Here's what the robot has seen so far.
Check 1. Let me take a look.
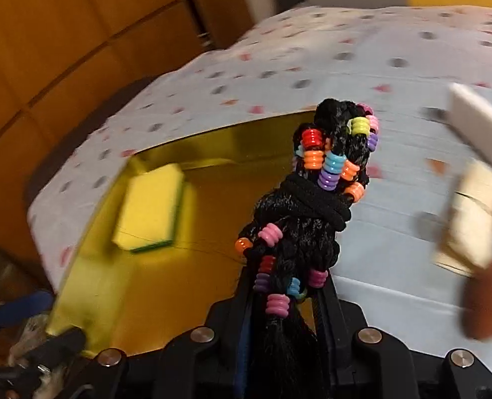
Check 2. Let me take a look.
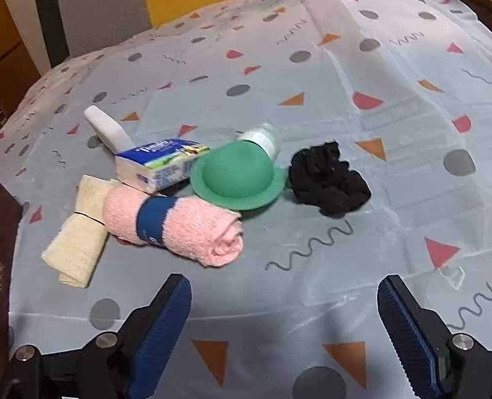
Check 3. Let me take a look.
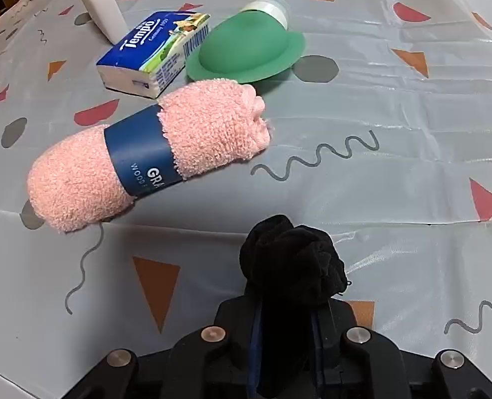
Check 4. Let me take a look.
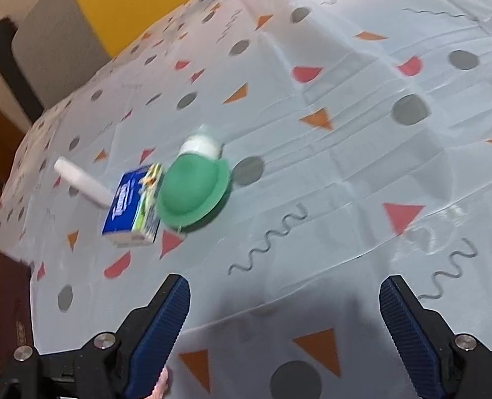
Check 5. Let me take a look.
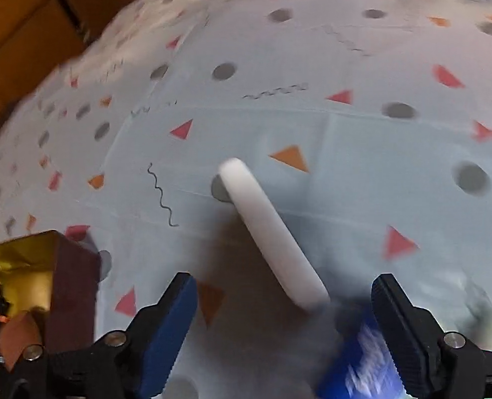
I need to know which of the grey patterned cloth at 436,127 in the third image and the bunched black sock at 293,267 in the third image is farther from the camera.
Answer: grey patterned cloth
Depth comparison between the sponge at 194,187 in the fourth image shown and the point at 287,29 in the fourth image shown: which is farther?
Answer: point at 287,29 in the fourth image shown
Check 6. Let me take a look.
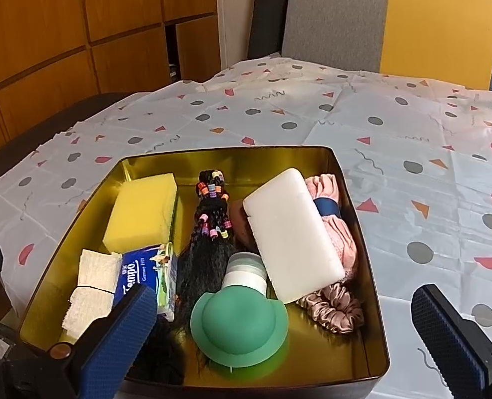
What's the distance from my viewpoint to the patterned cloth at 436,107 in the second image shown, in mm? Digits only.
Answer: 253
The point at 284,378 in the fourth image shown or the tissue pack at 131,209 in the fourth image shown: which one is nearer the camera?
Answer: point at 284,378 in the fourth image shown
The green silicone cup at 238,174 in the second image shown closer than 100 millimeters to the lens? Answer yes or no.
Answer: No.
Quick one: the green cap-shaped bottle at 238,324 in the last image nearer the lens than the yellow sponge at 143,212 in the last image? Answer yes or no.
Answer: Yes.
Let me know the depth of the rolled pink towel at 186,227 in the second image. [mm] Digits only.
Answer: 212
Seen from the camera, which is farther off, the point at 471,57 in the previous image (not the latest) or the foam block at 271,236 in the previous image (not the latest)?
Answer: point at 471,57 in the previous image (not the latest)
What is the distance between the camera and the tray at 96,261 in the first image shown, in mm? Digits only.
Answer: 340
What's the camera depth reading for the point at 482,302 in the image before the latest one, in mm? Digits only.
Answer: 154
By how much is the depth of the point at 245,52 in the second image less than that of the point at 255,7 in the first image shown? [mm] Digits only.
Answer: 949
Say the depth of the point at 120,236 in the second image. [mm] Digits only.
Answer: 242
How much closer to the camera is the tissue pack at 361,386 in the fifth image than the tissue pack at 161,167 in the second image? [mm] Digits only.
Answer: 101
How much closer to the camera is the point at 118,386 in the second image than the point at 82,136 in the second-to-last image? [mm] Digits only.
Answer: 326
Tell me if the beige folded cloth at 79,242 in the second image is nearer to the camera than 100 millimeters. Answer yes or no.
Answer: No.
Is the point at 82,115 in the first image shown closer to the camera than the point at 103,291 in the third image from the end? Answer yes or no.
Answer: No.
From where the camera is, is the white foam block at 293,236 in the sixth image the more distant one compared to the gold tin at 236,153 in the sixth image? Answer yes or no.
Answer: No.
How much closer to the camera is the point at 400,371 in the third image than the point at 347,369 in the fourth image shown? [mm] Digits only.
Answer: 84
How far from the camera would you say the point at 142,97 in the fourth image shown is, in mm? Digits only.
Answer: 479
